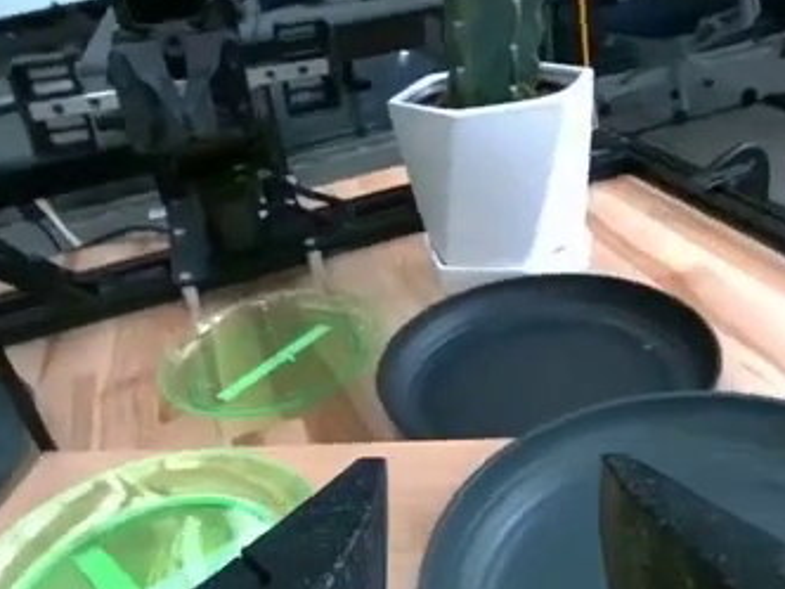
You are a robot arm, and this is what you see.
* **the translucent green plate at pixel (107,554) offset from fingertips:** 5.9 inches to the left, then 5.6 inches down, then 7.2 inches forward
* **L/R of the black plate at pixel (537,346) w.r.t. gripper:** right
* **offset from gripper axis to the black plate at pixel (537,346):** 2.4 inches to the right, then 4.5 inches down
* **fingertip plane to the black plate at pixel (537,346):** 14.6 inches
